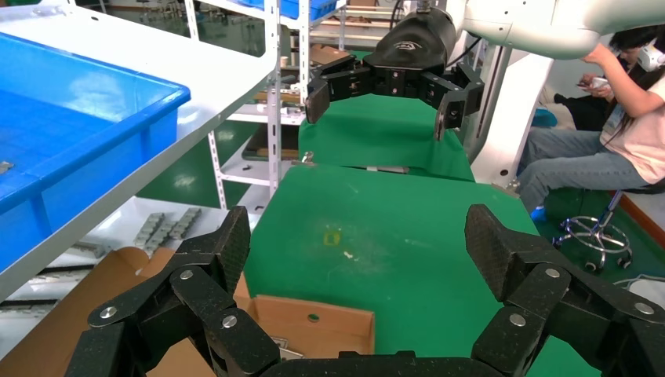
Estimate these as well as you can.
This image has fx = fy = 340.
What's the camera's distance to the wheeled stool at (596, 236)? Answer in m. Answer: 1.900 m.
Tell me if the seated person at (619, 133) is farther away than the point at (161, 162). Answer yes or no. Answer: Yes.
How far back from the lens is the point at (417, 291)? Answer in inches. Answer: 23.4 in.
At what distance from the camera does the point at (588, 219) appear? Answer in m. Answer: 2.042 m.
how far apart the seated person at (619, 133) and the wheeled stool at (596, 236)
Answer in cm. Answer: 62.0 cm.
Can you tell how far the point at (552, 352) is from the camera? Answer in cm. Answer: 51.2 cm.
